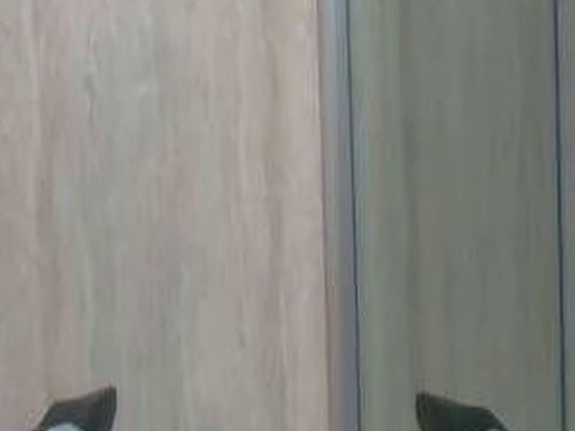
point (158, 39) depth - 31.4 inches
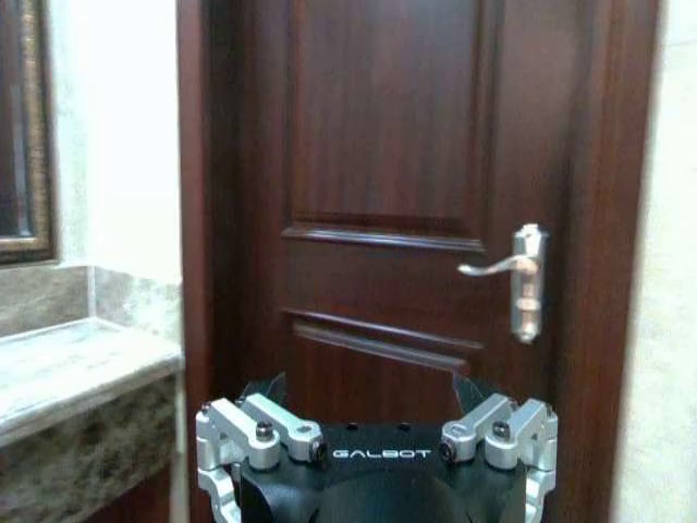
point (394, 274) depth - 25.9 inches
